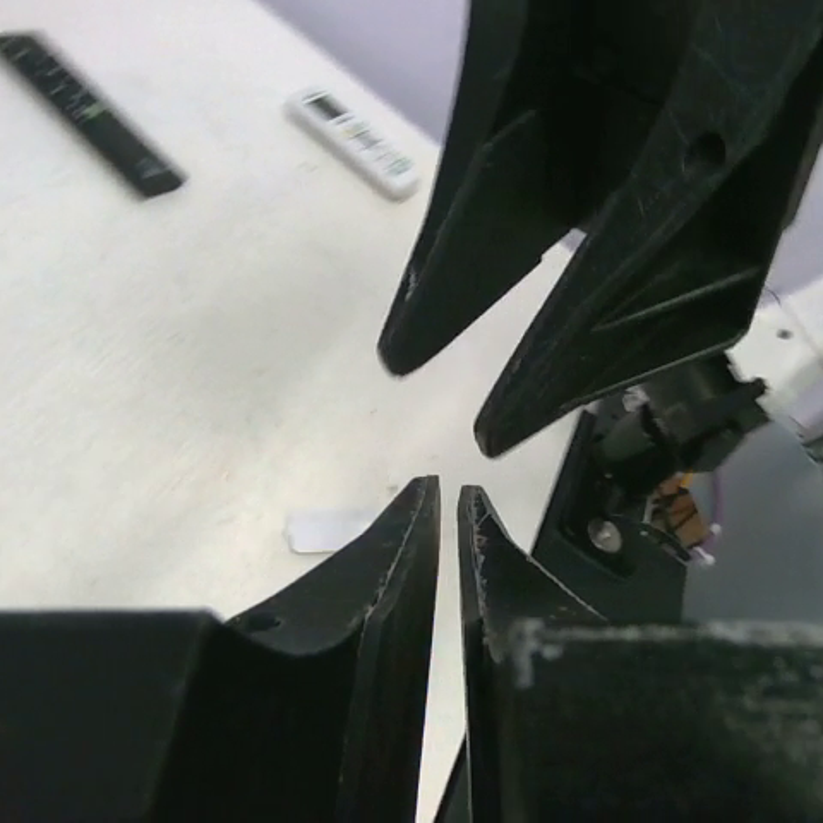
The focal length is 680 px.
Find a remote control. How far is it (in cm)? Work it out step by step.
Pixel: (21, 50)
Opposite edges: (7, 33), (166, 191)
Apparent size = √((166 − 7)² + (191 − 33)²) = 224 px
True size ≈ 15.3 cm
Depth = focal length × true size / apparent size = 680 × 15.3 / 224 = 46.4 cm
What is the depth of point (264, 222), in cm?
51.7
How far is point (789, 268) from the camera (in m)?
0.718
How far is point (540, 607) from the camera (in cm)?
7.9
